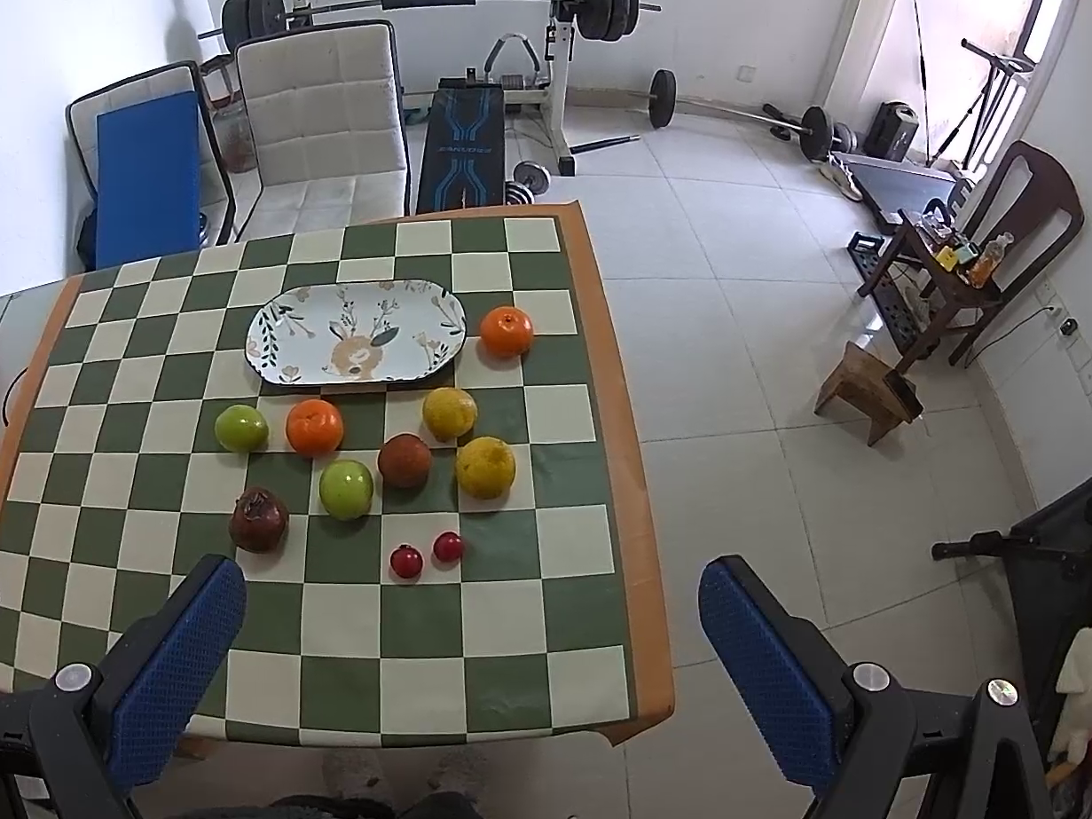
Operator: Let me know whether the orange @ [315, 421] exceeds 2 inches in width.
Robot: Yes
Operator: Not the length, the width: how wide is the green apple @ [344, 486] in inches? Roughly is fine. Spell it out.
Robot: Two inches
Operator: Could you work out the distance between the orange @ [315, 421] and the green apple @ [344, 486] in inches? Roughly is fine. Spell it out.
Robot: Three inches
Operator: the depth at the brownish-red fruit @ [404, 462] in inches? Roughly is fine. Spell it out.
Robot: Twenty-one inches
